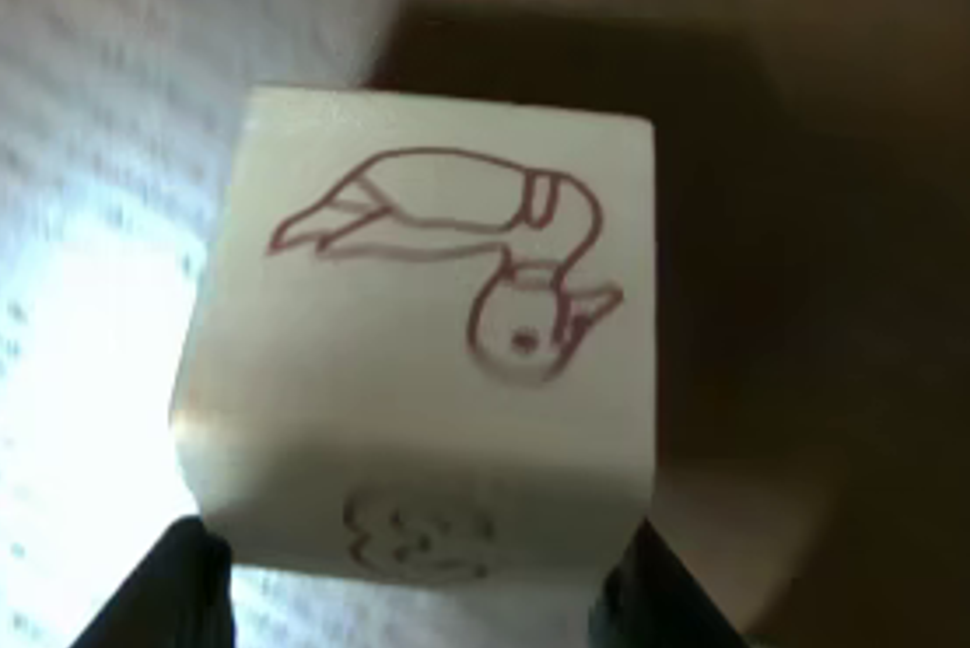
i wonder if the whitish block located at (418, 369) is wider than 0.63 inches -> Yes.
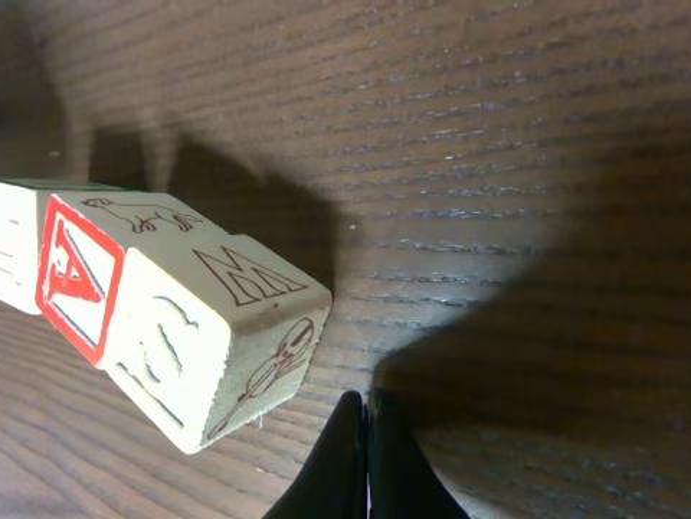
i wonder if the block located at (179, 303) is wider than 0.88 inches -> Yes.
